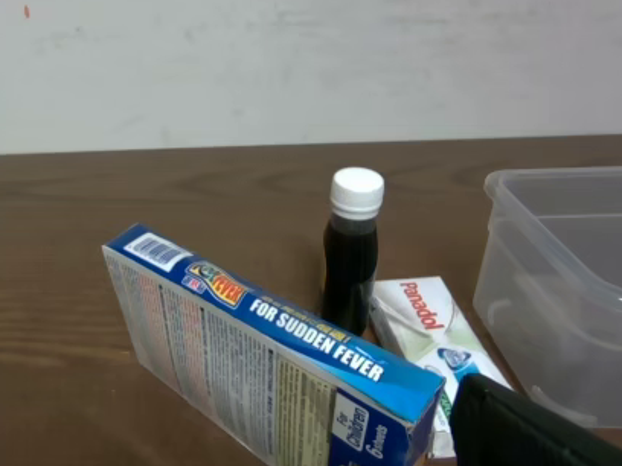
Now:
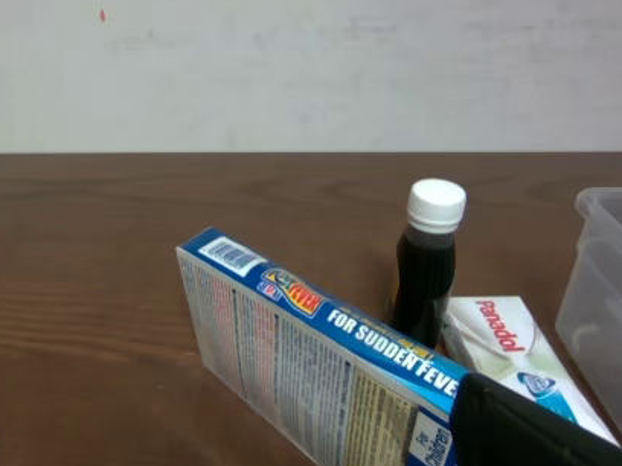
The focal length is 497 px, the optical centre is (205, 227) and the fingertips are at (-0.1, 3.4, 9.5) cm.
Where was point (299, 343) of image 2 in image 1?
[225, 334]
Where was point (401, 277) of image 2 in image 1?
[328, 264]
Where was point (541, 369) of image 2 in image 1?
[459, 343]
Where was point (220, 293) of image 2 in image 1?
[147, 289]
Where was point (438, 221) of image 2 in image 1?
[359, 208]
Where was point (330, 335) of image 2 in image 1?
[252, 325]
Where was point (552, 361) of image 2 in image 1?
[468, 336]
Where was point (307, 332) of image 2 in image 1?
[231, 323]
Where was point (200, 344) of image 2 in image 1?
[134, 342]
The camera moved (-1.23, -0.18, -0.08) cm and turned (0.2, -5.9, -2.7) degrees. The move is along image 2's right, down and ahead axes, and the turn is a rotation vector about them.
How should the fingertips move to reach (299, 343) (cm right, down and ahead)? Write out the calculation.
Same point in image 1: (225, 334)
Lens distortion: small
With the camera's turn undone = (225, 334) rotated by (-0.2, 5.9, 2.7) degrees = (271, 339)
Disparity in x = 271 - 299 = -28 px
Pixels from centre = 271 - 205 = 66 px
Depth = (focal length * move right - pixels from centre * move ahead) / disparity = (497 * (-1.23) - 66 * (-0.08)) / (-28) = (-611.31 - (-5.28)) / (-28) = -606.03 / (-28) = 21.6 cm
Right of the camera = (x - centre x) * depth / focal length = (299 - 205) * 21.6 / 497 = 4.1 cm
Down from the camera = (y - centre y) * depth / focal length = (343 - 227) * 21.6 / 497 = 5.0 cm
From the fingertips = (right, down, depth) - fingertips = (4.1, 5.0, 21.6) - (-0.1, 3.4, 9.5) = (4.2, 1.6, 12.1) cm
Between the fingers? no
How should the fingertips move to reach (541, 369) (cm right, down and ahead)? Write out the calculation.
Same point in image 1: (459, 343)
Lens distortion: small, but there's too little parallax to triangulate reliably
Depth: about 26.8 cm
Right of the camera: about 18.4 cm
Down from the camera: about 7.7 cm
From the fingertips = (right, down, depth) - fingertips = (18.4, 7.7, 26.8) - (-0.1, 3.4, 9.5) = (18.5, 4.3, 17.3) cm
Between the fingers? no
